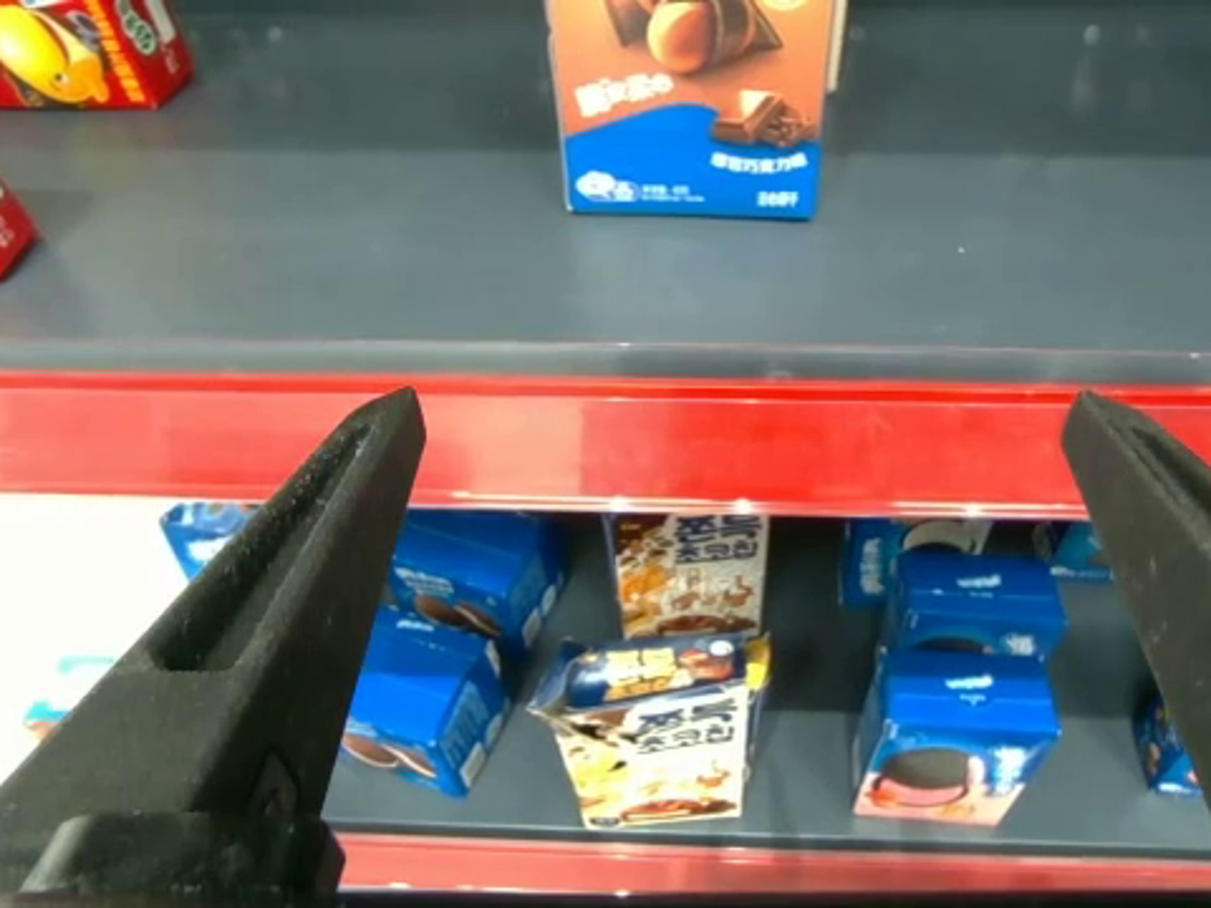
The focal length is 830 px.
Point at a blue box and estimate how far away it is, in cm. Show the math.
Position in the image: (692, 102)
Endpoints: (558, 110), (823, 110)
Size in the image = 823 − 558 = 265 px
Real size ≈ 8.1 cm
Distance = focal length × real size ÷ size in the image = 830 × 8.1 ÷ 265 = 25.4 cm
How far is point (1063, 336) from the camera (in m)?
0.23
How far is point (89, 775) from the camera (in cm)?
6.6
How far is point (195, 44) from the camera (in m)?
0.39
